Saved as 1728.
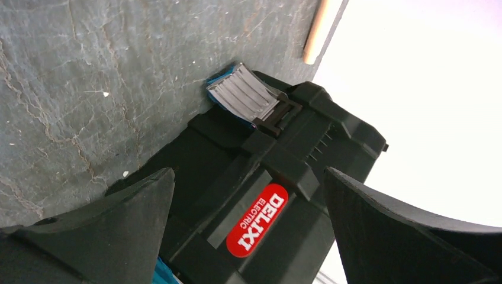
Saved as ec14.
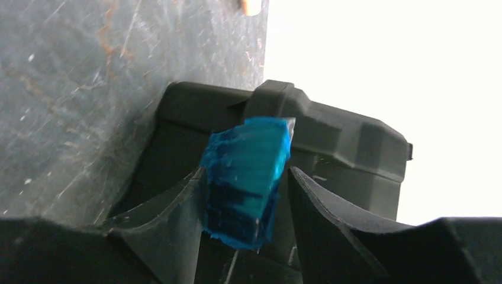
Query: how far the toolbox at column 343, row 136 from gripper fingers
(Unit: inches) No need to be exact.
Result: Around 3 inches, I'd say.
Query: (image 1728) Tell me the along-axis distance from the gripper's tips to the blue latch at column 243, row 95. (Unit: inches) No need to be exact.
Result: The blue latch at column 243, row 95: 6 inches.
